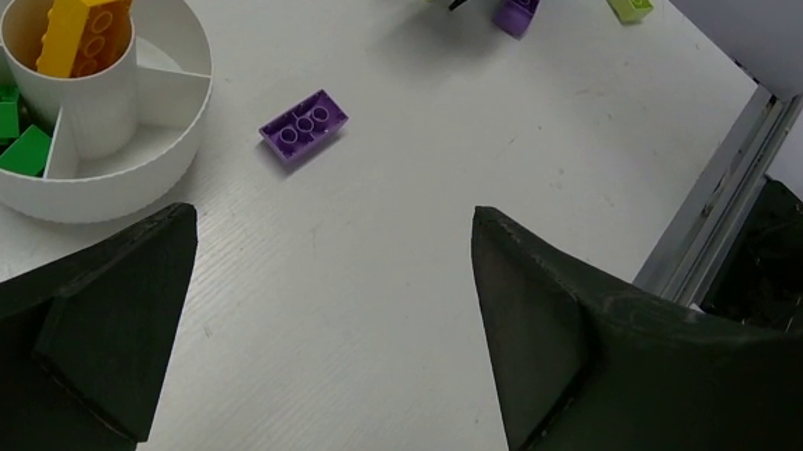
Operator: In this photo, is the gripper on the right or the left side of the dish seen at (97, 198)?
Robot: right
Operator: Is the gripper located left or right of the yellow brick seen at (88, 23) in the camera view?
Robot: right
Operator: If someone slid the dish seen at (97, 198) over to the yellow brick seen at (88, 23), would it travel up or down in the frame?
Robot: up
